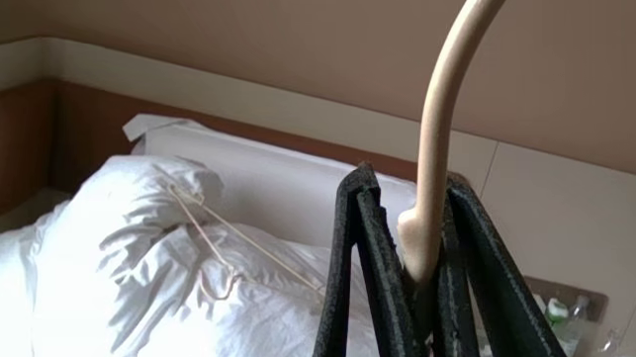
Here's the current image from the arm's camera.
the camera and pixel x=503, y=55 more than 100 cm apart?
yes
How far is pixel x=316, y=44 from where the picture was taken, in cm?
I'd estimate 166 cm.
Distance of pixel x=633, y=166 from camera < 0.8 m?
no
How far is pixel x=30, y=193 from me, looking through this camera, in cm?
Its depth is about 164 cm.
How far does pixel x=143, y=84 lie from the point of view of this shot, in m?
1.62 m from the camera.
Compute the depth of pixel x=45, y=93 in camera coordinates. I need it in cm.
I'd estimate 162 cm.
